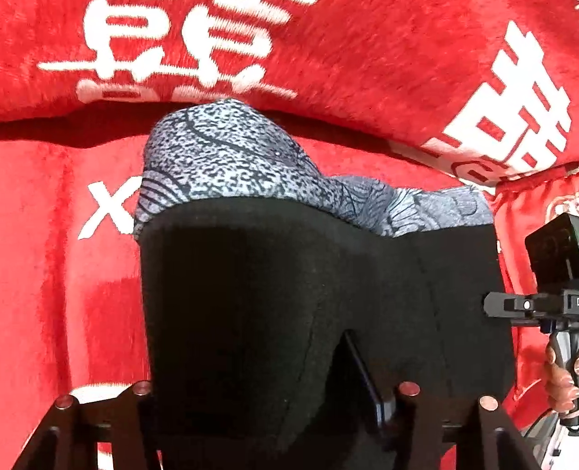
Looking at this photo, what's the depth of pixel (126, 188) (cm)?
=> approx. 19.4 cm
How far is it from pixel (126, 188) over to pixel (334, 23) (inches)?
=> approx. 7.9 in
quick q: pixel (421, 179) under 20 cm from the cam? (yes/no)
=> no
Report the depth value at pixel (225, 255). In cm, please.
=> approx. 8.4 cm
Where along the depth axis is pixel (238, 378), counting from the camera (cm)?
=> approx. 7.7 cm
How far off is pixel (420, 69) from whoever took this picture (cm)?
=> approx. 20.0 cm
